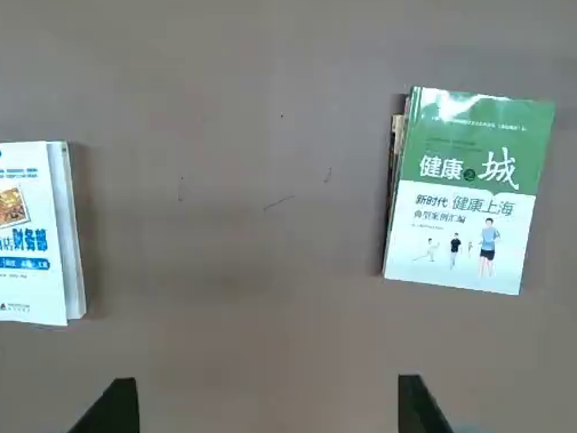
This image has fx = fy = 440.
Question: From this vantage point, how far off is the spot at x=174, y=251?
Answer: ~0.604 m.

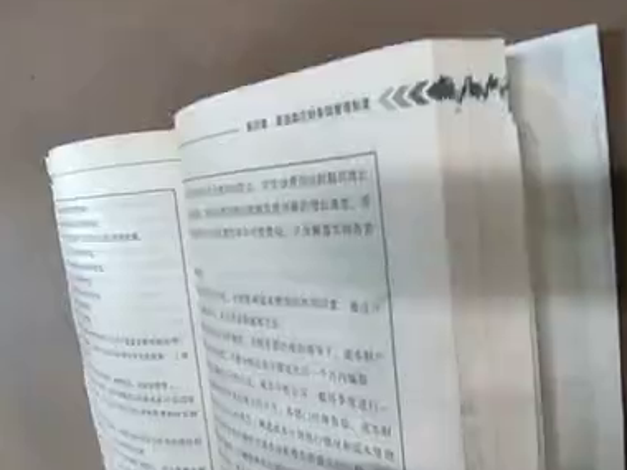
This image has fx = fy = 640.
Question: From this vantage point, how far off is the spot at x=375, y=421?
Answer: ~0.171 m.

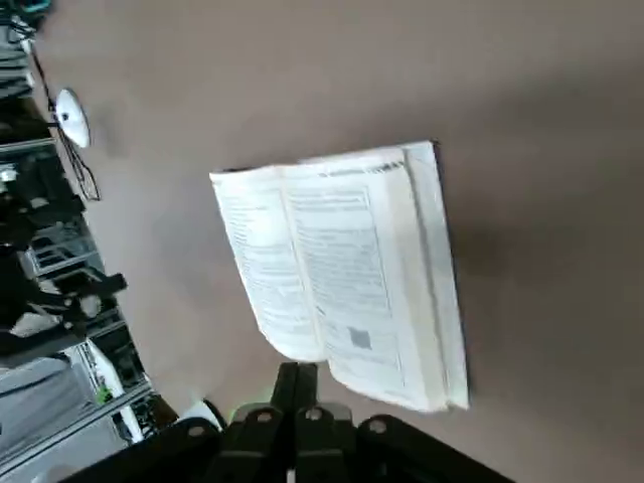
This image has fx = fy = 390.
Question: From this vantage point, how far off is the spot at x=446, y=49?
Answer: ~0.257 m.

